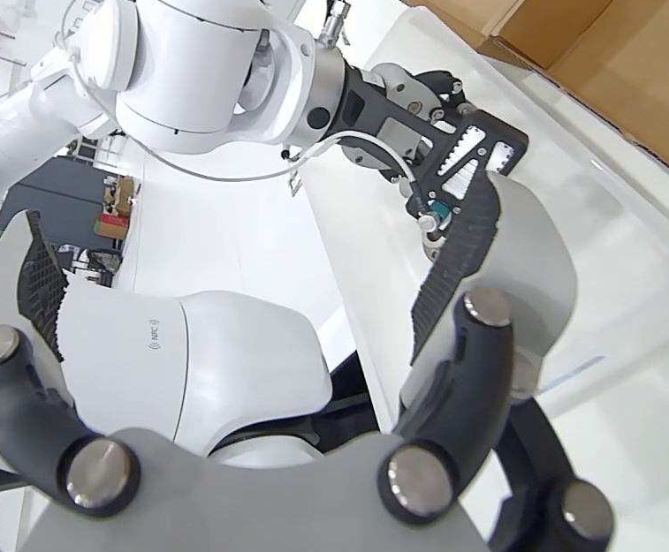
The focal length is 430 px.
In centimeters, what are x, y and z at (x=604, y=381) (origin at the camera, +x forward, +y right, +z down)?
(30.0, 16.5, 6.5)

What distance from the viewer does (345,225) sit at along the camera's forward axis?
0.42 meters

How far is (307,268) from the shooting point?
6.110ft

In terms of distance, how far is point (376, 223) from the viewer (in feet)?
1.58

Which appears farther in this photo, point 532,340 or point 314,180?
point 314,180

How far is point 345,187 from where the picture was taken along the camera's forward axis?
1.568 feet

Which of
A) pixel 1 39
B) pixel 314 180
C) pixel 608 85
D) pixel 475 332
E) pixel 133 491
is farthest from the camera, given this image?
pixel 1 39

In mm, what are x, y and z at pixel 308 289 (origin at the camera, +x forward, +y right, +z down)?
(1832, -129, 56)

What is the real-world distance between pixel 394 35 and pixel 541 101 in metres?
0.14

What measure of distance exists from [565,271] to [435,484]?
0.154 ft

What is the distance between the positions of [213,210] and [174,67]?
2.89 m

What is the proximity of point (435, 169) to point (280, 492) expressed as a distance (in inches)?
8.03

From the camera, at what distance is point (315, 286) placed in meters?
1.79

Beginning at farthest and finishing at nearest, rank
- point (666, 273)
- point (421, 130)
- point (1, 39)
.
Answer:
point (1, 39), point (666, 273), point (421, 130)

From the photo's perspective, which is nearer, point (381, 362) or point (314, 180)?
point (381, 362)

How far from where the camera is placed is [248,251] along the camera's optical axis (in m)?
2.40

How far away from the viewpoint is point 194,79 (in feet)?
0.71

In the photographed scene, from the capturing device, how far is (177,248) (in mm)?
3367

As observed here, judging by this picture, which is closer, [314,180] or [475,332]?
[475,332]

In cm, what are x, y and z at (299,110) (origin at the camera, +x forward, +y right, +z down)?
(24.6, -2.3, -9.9)

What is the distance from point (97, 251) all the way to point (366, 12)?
4.04 meters

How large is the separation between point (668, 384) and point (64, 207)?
4.49 m

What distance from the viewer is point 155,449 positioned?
62 mm
